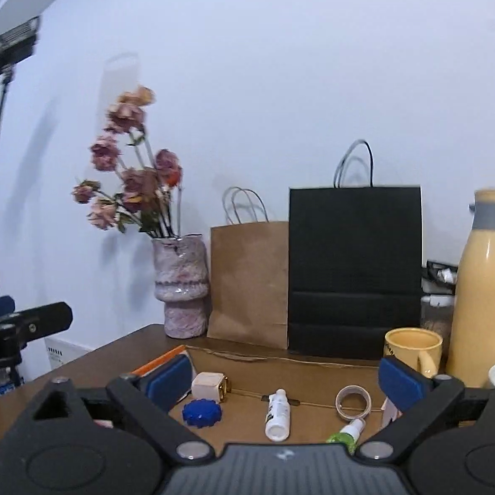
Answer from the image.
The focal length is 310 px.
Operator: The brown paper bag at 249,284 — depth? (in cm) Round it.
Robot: 67
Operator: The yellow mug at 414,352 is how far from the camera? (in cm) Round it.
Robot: 42
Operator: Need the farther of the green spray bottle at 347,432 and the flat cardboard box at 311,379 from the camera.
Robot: flat cardboard box
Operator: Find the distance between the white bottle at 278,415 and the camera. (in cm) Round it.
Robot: 35
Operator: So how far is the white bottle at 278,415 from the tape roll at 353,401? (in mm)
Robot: 106
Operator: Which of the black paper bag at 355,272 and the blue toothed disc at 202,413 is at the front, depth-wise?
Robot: blue toothed disc
